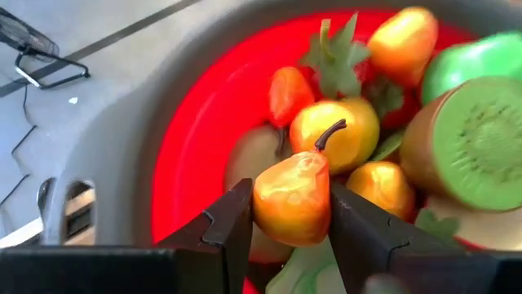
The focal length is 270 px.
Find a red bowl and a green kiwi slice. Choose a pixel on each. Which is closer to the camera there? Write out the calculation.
Red bowl: pixel (223, 109), depth ≈ 13.4 cm
Green kiwi slice: pixel (477, 123), depth ≈ 9.0 cm
Depths: 9.0 < 13.4
Answer: green kiwi slice
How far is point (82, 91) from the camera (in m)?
1.416
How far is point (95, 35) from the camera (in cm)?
156.2
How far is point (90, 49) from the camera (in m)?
1.523
